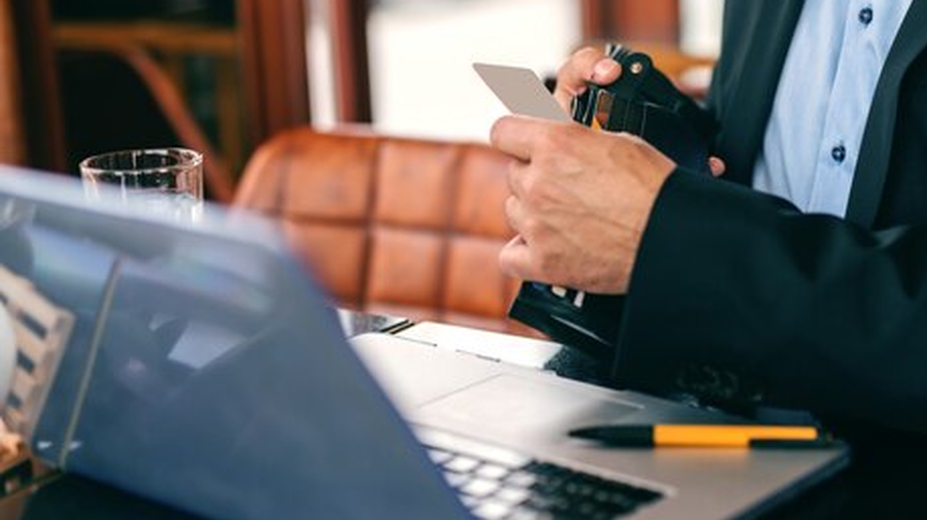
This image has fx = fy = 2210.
From this vantage point, how far off is the glass of water located at x=148, y=181 (cm)? Digits only. Answer: 120.4
Report the depth value at the laptop touchpad. Use cm. Digits only. Answer: 108.5
Of the two, the brown leather chair located at x=391, y=221 and pixel x=784, y=344, which one is farther back? Answer: brown leather chair located at x=391, y=221
